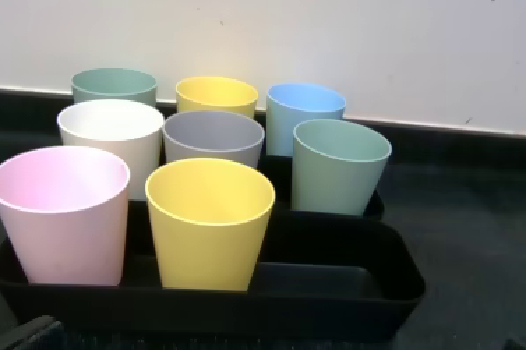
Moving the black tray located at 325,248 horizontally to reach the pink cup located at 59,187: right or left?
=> Left.
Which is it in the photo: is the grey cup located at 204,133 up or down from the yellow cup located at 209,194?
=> Up.
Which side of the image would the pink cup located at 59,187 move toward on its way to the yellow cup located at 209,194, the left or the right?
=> Right.
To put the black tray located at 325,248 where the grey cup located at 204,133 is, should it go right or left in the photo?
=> Left.
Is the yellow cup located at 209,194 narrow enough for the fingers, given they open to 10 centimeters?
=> Yes.
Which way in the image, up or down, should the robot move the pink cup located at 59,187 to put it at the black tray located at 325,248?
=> Down.
